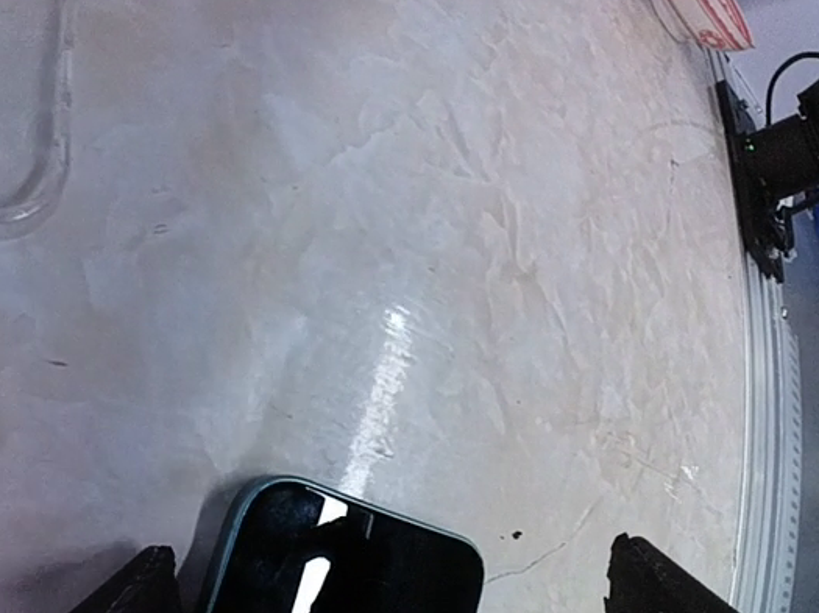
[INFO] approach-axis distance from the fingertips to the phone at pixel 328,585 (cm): 1
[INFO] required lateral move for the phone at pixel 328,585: left
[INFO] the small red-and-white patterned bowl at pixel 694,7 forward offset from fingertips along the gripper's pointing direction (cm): 35
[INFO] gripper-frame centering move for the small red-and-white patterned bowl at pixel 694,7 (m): right: 0.24, up: 0.15
